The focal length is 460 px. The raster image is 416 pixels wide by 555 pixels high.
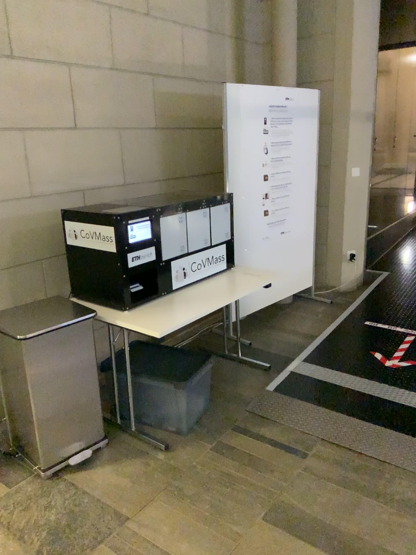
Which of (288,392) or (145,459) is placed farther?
(288,392)

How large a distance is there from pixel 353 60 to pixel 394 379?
2.85 m

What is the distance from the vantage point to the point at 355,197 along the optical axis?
450 centimetres

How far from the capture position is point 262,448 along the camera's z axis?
7.86 ft

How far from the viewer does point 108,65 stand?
10.3 feet

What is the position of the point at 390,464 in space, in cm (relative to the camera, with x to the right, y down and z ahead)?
(89, 94, 225)

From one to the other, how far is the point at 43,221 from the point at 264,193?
1745 millimetres

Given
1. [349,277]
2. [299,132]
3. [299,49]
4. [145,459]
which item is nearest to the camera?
[145,459]

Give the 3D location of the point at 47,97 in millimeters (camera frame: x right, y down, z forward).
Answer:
(-969, -1056, 2805)

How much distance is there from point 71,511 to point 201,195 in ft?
8.54

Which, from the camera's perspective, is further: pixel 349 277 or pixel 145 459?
pixel 349 277

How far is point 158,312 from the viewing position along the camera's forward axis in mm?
2400

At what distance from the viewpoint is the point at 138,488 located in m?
2.15

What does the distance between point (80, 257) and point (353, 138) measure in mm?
2974

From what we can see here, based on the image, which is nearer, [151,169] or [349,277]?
[151,169]

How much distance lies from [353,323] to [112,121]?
2.44 metres

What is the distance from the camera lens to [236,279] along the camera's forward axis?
293cm

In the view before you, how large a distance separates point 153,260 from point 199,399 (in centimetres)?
82

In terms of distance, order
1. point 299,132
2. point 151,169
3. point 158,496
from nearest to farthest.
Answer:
point 158,496
point 151,169
point 299,132

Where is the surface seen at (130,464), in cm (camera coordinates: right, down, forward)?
(-39, 97, 233)

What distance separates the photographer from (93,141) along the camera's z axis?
3133mm

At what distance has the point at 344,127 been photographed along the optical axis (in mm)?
4281

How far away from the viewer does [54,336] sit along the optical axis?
214 centimetres
